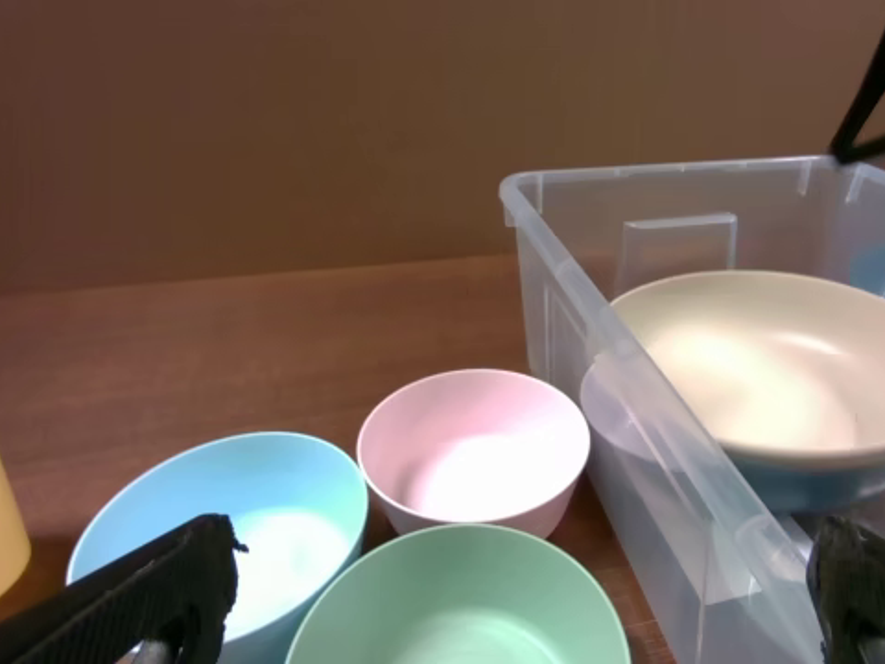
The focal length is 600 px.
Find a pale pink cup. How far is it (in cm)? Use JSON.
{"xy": [474, 441], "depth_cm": 35.9}
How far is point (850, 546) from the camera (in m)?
0.084
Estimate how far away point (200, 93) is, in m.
0.496
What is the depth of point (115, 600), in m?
0.068
